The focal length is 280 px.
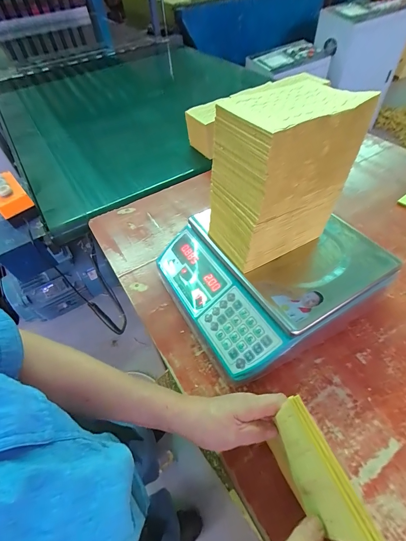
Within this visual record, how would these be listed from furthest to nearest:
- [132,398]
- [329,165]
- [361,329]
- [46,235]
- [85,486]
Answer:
[46,235]
[361,329]
[329,165]
[132,398]
[85,486]

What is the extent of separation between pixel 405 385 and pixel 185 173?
713 millimetres

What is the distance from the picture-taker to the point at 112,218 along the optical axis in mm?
694

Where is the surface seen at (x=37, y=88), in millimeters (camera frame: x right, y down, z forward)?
(-808, -889, 1350)

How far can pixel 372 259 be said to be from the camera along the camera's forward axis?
0.434m

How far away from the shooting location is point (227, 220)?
1.430ft

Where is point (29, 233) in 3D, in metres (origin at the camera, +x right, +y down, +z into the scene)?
(-0.409, -0.087, 0.652)

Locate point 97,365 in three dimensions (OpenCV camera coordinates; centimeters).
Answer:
(-13.0, 11.6, 34.0)

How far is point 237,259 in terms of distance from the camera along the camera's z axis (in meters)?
0.436

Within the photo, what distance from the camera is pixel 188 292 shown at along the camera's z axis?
49.9 centimetres

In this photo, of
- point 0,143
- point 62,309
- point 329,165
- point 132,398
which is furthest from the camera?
point 62,309

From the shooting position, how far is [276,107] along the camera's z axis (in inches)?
14.63

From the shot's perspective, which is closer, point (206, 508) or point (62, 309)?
point (206, 508)

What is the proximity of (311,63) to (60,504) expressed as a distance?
246.8cm

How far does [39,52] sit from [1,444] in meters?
1.860

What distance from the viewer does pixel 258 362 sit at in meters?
0.393

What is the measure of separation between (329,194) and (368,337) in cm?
24.7

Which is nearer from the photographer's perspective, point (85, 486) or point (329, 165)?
point (85, 486)

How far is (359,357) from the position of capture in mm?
443

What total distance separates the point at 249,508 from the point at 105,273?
111.6cm

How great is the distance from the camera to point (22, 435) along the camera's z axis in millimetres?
197

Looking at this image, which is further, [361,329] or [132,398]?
[361,329]

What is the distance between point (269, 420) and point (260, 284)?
187 mm
